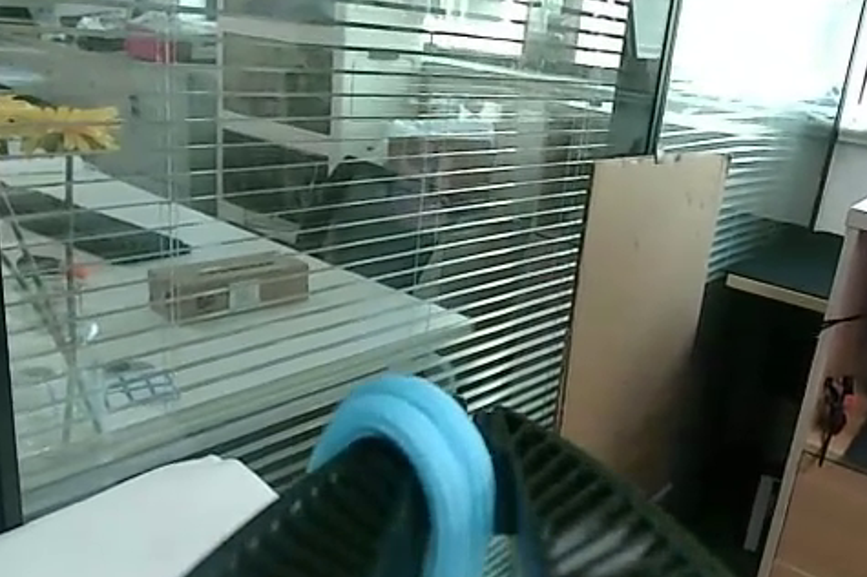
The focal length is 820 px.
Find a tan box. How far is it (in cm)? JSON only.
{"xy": [207, 289], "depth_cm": 80.4}
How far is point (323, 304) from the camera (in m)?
0.927
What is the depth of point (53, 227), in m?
0.675
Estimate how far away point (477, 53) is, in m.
1.021
